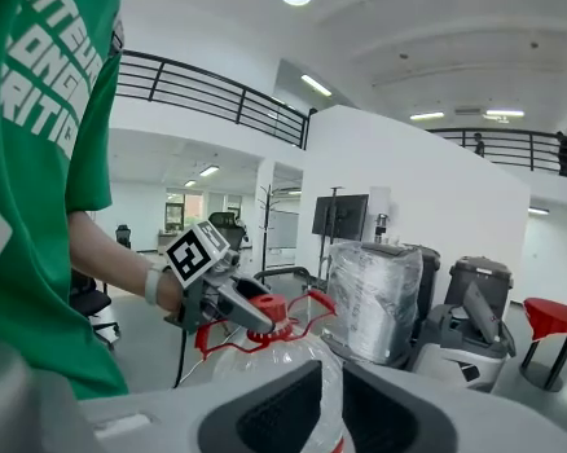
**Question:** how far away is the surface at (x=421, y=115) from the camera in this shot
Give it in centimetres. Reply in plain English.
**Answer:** The distance from the camera to the surface at (x=421, y=115) is 533.9 centimetres.

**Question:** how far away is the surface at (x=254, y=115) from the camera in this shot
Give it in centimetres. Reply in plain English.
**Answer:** The distance from the camera to the surface at (x=254, y=115) is 370.1 centimetres.

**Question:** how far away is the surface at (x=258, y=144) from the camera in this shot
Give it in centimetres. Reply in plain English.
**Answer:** The distance from the camera to the surface at (x=258, y=144) is 360.2 centimetres.

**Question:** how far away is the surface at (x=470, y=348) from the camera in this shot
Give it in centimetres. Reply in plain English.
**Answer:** The distance from the camera to the surface at (x=470, y=348) is 57.6 centimetres.

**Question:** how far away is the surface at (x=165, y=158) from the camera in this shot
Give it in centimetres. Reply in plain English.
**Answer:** The distance from the camera to the surface at (x=165, y=158) is 423.9 centimetres.

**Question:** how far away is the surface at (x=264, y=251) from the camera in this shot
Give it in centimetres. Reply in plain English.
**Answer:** The distance from the camera to the surface at (x=264, y=251) is 325.5 centimetres.

